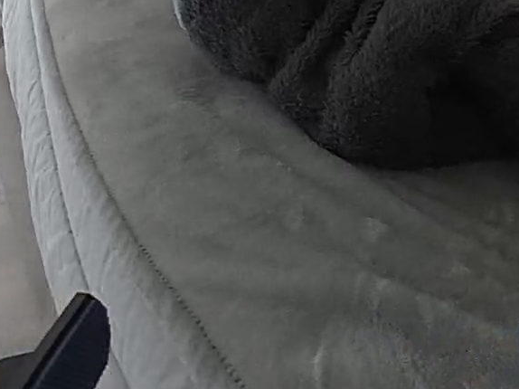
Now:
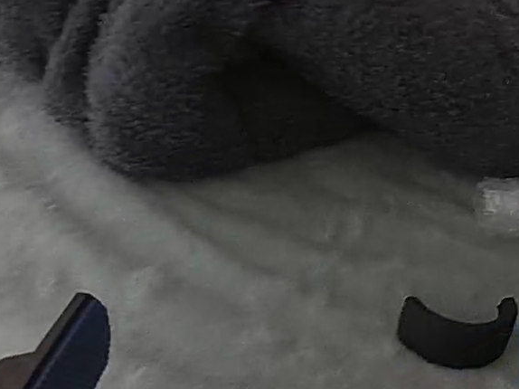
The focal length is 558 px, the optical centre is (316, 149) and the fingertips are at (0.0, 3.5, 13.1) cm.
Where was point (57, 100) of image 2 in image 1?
[292, 91]
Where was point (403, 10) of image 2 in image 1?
out of view
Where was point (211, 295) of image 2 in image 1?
[424, 241]
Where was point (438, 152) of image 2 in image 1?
out of view
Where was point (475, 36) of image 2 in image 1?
out of view
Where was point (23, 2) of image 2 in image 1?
[276, 10]
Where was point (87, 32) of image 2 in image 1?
[328, 43]
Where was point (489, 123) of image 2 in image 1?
out of view
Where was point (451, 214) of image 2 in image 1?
out of view
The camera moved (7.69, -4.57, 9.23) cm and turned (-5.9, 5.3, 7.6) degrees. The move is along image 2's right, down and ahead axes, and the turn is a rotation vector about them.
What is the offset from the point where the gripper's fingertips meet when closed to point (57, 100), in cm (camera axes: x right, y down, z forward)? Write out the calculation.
Match in image 1: (292, 91)
Lens distortion: too large to triangulate
Estimated depth: about 26.8 cm
Right of the camera: about -13.5 cm
Down from the camera: about -2.5 cm
From the fingertips = (right, down, depth) - fingertips = (-13.5, -2.5, 26.8) - (0.0, 3.5, 13.1) = (-13.5, -6.0, 13.7) cm
Between the fingers? no
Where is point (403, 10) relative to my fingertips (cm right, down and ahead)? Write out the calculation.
Match in image 1: out of view, so can't triangulate
Estimated depth: about 24.3 cm
Right of the camera: about 3.9 cm
Down from the camera: about -6.2 cm
From the fingertips = (right, down, depth) - fingertips = (3.9, -6.2, 24.3) - (0.0, 3.5, 13.1) = (3.9, -9.7, 11.2) cm
Between the fingers? no
